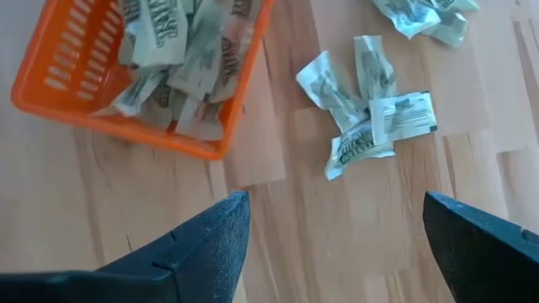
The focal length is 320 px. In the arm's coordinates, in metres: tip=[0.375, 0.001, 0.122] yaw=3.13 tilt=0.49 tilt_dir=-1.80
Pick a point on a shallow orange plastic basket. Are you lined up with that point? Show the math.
Shallow orange plastic basket: at (73, 78)
Where the gripper would land: (305, 194)
Error right in the picture ≈ -0.147 m
Error up in the picture ≈ 0.071 m
Picture right, in the arm's axes = (cos(yaw), sin(yaw)) = (cos(3.13), sin(3.13)) = (-1.000, 0.012)
Picture up, in the arm's axes = (-sin(yaw), cos(yaw)) = (-0.012, -1.000)
Move = error right * picture right + error up * picture up = -0.147 * (-1.000, 0.012) + 0.071 * (-0.012, -1.000) = (0.146, -0.073) m
Target = tip + move = (0.375, 0.001) + (0.146, -0.073) = (0.521, -0.072) m
Distance to move = sqrt(0.146^2 + (-0.073)^2) = 0.163 m
Lined up (within 0.02 m)? 0.163 >= 0.02, so no
